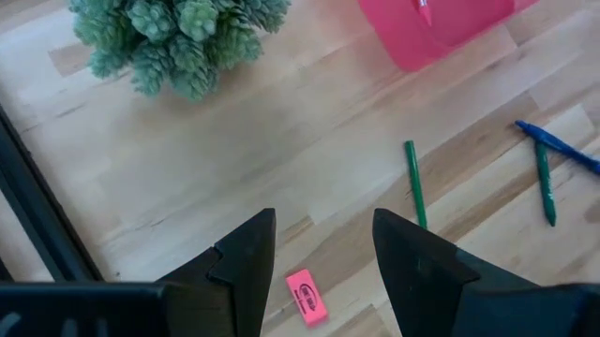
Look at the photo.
<question>Which side of the fingers is the pink eraser on, and how far over in cm? Answer in JSON. Use signs: + is right.</question>
<answer>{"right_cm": -0.6}</answer>
<question>which way in the cam pic up or down so the jaws face the pink eraser
Answer in JSON.</question>
<answer>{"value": "down"}</answer>
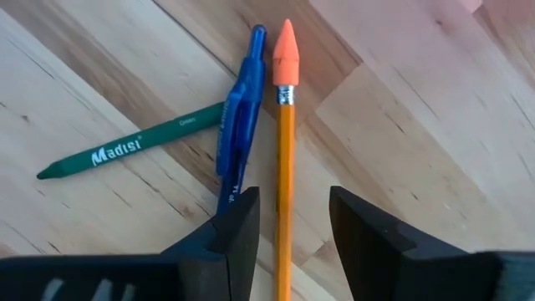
<question>Which side of the fingers is the blue pen at [238, 125] on, and how far over in cm? Answer in JSON. Use signs: + is right.</question>
<answer>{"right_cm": -2.5}</answer>
<question>which way in the cam pic up or down so the jaws face the green crayon at [125, 150]
Answer in JSON.</question>
<answer>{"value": "up"}</answer>
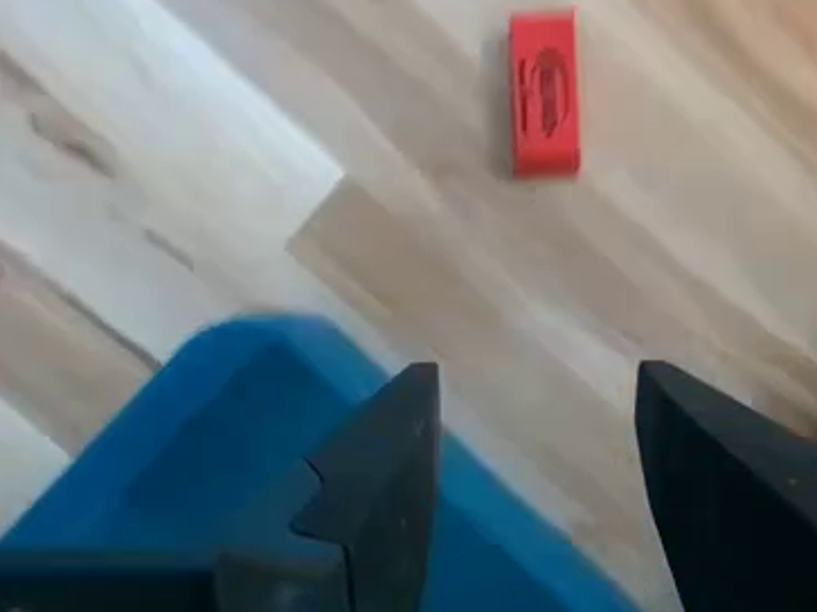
<question>which way in the cam pic up or down so the jaws face the red eraser
Answer in JSON.</question>
<answer>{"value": "up"}</answer>
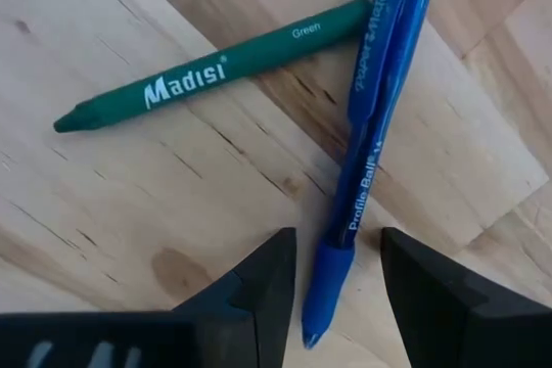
<question>which way in the cam pic up or down so the jaws face the blue pen
Answer in JSON.</question>
<answer>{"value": "up"}</answer>
